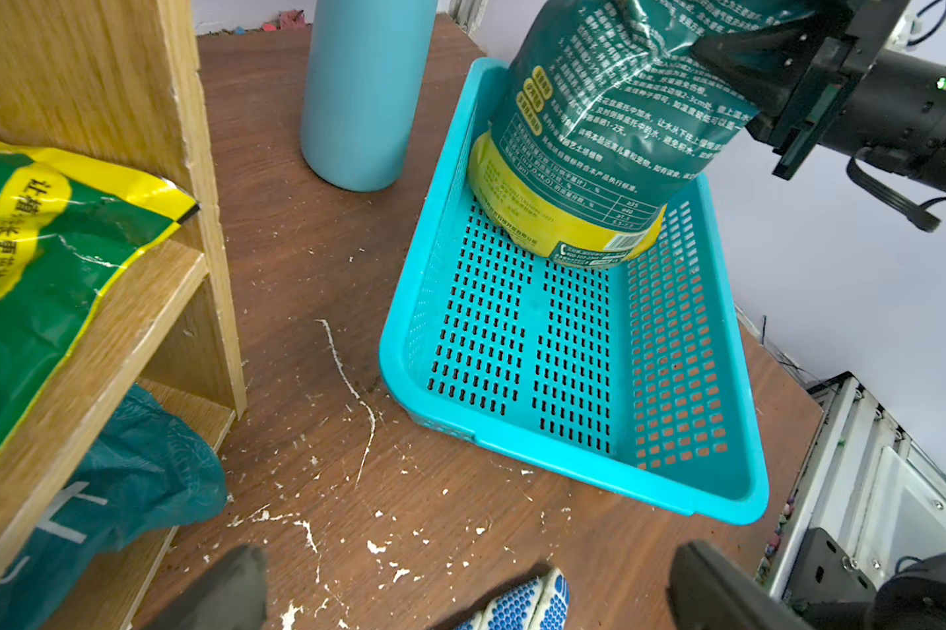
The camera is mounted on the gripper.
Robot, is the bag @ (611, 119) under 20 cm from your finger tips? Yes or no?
no

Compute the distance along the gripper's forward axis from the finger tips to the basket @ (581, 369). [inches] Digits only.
11.4

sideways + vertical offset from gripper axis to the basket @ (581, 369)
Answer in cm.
right 11.4; down 14.4

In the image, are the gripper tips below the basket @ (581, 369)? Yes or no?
yes

